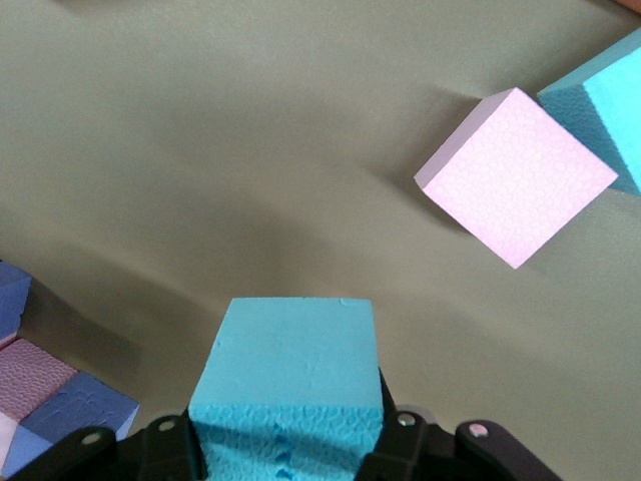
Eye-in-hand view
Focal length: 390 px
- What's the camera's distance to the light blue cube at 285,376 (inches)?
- Approx. 4.8 in
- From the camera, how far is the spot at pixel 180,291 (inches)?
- Approx. 11.5 in
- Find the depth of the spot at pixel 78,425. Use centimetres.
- Approx. 29.3 cm
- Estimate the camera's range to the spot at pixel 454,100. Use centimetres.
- Approx. 22.5 cm
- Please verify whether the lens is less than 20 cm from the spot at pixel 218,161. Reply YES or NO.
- NO
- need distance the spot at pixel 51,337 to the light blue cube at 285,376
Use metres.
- Approx. 0.303 m
